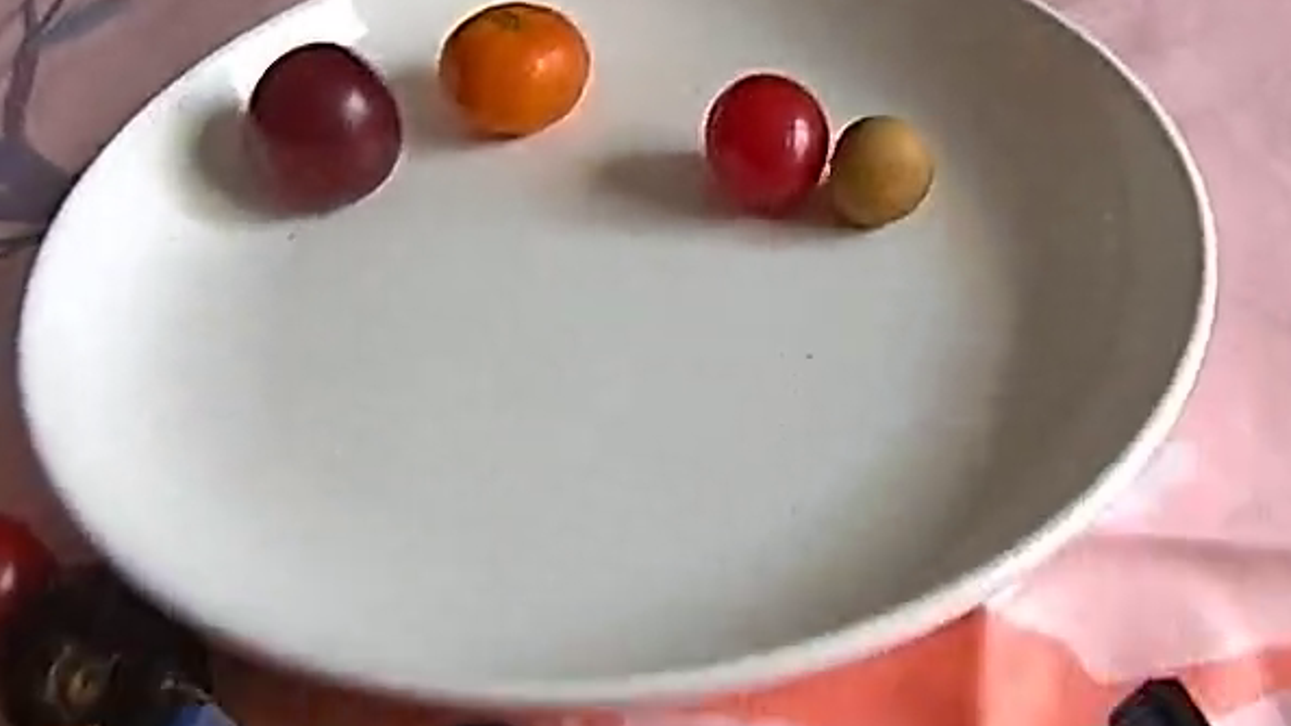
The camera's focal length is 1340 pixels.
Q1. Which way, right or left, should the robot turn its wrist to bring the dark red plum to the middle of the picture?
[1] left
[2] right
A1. 1

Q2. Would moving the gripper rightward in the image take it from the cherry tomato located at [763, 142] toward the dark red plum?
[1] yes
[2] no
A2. 2

